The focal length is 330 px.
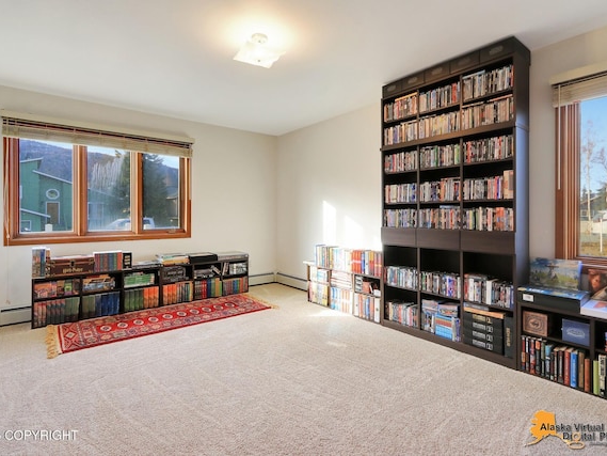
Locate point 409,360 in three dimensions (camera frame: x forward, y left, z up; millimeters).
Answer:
(2945, -942, -1180)

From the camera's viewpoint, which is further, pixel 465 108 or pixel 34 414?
pixel 465 108

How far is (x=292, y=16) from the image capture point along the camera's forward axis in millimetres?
2486

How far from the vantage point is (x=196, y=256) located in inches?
191

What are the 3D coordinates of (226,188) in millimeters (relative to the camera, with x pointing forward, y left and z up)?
(5607, 1307, 671)

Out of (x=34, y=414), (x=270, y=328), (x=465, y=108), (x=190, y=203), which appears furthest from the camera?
(x=190, y=203)

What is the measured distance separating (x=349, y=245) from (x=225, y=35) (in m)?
3.05

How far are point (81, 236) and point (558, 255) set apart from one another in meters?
5.32

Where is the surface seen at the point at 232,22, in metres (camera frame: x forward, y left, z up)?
(2.58, 0.56, 1.60)

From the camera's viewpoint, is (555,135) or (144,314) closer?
(555,135)

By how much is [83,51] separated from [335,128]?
3.18m

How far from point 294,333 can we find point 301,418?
1.50 m

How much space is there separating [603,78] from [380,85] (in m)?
2.00

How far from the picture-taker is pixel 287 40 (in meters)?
2.82

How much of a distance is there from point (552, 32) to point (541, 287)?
2.09 meters

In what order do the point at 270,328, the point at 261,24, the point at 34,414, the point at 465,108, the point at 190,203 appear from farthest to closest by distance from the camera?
1. the point at 190,203
2. the point at 270,328
3. the point at 465,108
4. the point at 261,24
5. the point at 34,414

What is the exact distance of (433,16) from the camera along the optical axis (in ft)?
8.21

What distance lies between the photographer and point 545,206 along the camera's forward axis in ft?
9.60

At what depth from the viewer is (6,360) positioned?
2874 mm

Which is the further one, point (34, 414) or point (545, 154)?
point (545, 154)

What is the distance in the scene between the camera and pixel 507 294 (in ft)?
9.37

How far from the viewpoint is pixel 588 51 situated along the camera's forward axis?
2680 mm

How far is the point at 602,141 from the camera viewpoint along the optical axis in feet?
8.77
